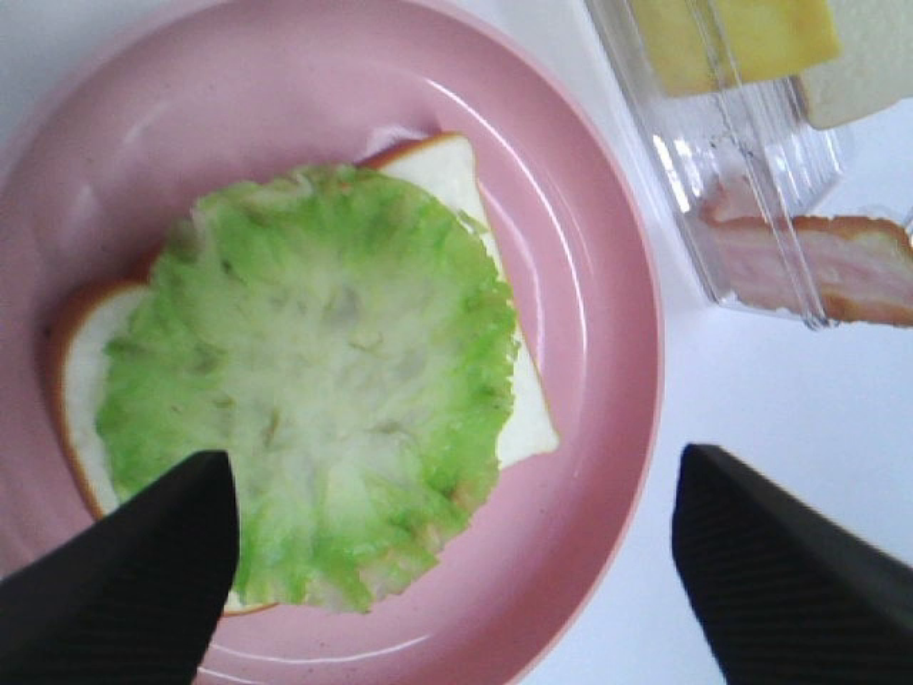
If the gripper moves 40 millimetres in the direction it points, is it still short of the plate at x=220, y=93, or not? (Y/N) Y
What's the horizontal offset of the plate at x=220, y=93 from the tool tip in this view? My estimate is 0.060 metres left.
